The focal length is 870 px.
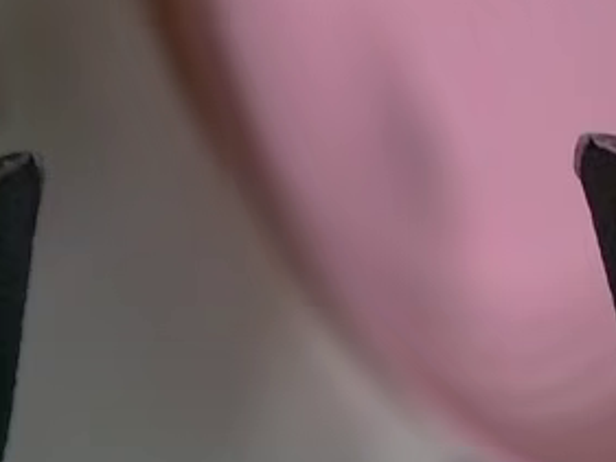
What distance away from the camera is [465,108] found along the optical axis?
173mm

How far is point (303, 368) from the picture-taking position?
13.3 centimetres

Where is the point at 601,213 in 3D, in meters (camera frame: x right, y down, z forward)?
(0.033, -0.002, 0.103)

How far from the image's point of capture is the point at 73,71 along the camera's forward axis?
4.35 inches

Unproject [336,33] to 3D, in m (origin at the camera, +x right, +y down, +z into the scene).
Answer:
(0.005, -0.033, 0.145)

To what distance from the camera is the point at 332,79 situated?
141mm

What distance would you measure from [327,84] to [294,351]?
0.042 meters

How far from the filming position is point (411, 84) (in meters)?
0.160

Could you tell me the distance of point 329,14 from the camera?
0.473ft

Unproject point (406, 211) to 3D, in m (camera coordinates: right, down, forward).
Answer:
(0.017, -0.004, 0.151)

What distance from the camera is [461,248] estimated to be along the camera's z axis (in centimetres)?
16.2

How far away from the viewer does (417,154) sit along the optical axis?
0.158m

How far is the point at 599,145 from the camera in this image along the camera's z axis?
0.103 meters

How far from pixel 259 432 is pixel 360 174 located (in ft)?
0.143
